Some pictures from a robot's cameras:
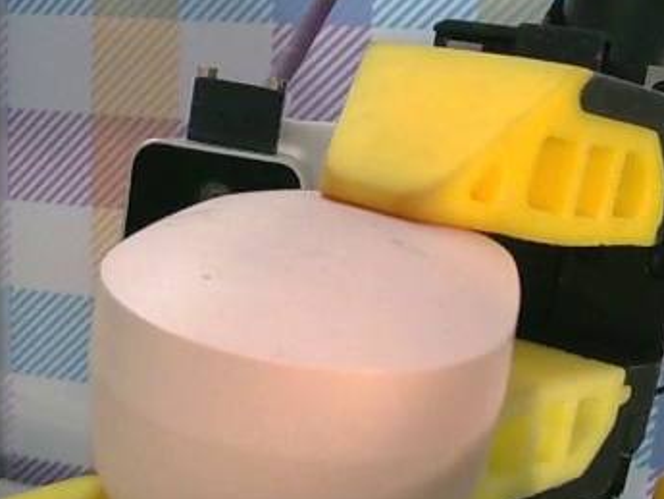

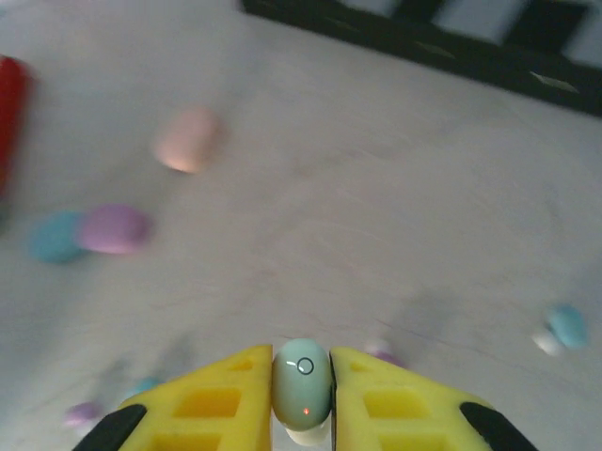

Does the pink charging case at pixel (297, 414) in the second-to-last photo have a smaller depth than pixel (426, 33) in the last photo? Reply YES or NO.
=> YES
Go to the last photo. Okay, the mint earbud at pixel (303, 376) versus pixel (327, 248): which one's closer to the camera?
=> the mint earbud at pixel (303, 376)
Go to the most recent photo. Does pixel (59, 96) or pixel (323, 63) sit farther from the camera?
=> pixel (59, 96)
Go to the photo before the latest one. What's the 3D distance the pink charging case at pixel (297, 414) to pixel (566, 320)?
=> 4.4in
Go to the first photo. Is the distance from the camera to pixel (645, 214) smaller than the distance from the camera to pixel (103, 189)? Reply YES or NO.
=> YES
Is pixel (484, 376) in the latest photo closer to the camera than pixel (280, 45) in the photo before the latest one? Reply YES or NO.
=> YES
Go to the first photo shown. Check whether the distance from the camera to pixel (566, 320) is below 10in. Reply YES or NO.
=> YES
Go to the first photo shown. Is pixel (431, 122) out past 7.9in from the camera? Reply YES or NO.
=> NO
